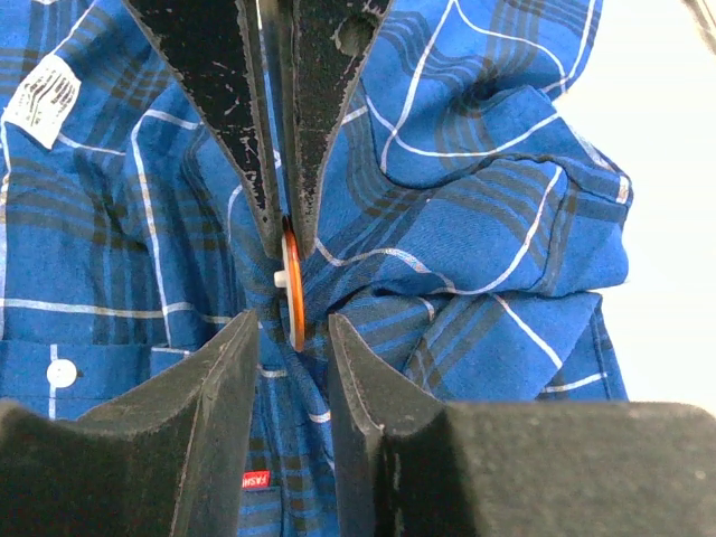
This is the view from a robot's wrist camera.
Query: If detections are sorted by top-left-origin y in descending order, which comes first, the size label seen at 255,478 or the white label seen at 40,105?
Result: The size label
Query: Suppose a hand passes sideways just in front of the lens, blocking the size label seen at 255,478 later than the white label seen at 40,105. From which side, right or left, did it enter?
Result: Left
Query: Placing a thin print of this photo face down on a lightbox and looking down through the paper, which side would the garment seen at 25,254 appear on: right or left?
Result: Right
